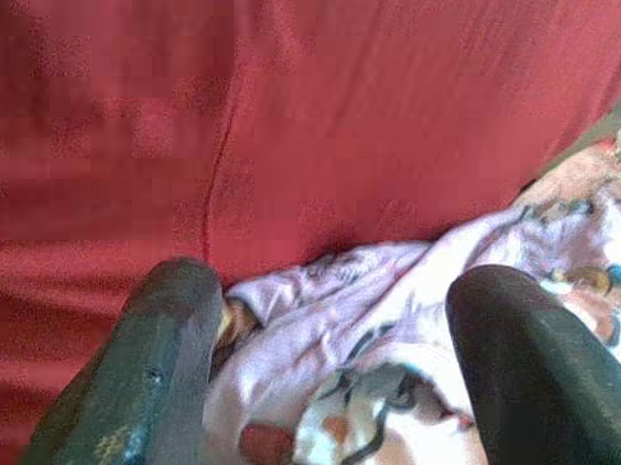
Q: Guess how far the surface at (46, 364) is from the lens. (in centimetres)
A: It's about 39.1 centimetres away.
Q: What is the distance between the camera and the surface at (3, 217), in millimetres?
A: Its depth is about 296 millimetres.
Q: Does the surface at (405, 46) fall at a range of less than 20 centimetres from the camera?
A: no
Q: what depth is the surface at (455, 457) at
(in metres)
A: The depth is 0.451 metres.
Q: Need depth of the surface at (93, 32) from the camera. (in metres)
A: Roughly 0.262 metres.
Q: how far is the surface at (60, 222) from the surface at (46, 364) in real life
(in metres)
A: About 0.138 metres apart.
